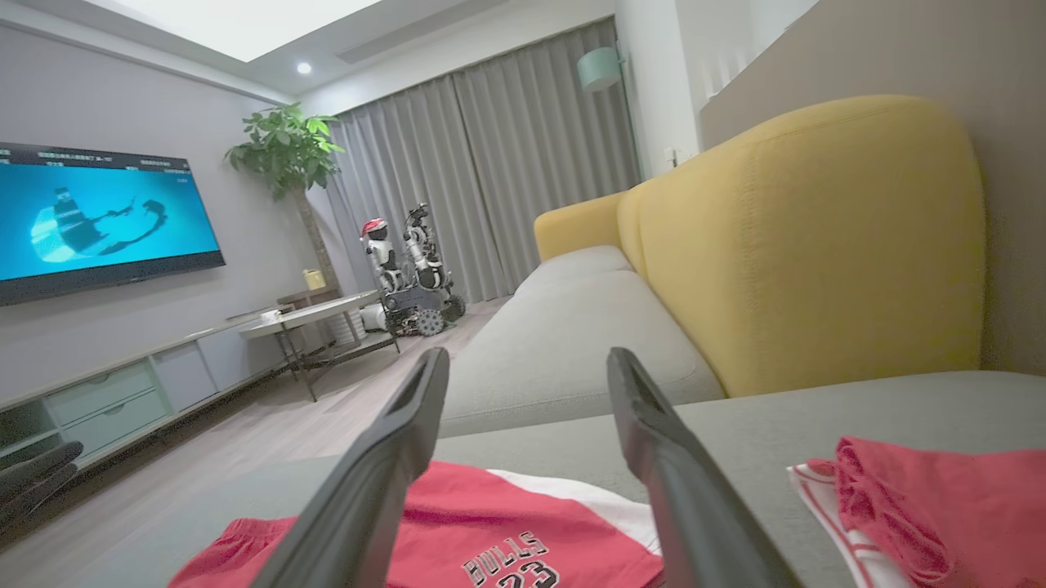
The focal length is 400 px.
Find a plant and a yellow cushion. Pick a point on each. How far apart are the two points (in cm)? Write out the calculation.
Plant: pixel (286, 147), depth ~ 304.0 cm
Yellow cushion: pixel (809, 246), depth ~ 49.3 cm
Gap across the image ~ 251.1 cm
Depth gap = 304.0 - 49.3 = 254.7 cm
Total distance = sqrt(gap across the image**2 + depth gap**2) = sqrt(251.1**2 + 254.7**2) = 357.7 cm
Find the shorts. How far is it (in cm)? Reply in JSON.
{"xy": [507, 532], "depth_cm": 30.7}
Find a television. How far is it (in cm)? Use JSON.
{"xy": [98, 220], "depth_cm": 202.8}
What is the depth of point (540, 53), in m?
3.390
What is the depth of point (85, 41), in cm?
209.0
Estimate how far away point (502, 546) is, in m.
0.293
